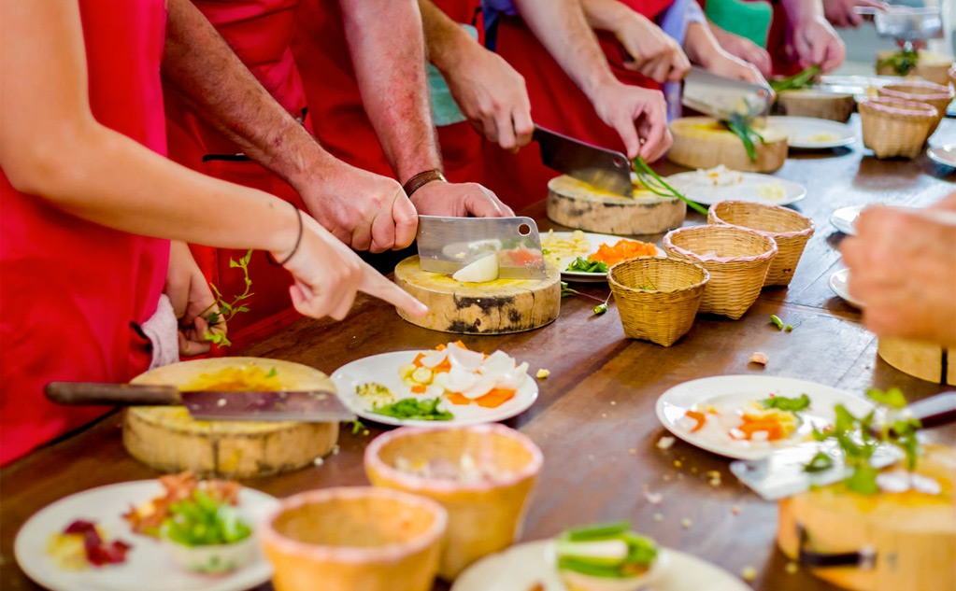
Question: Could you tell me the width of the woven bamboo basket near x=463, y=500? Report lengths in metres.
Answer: 0.14 meters

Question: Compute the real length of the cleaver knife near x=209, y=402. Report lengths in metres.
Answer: 0.29 meters

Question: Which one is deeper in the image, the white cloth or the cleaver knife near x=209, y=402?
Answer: The white cloth

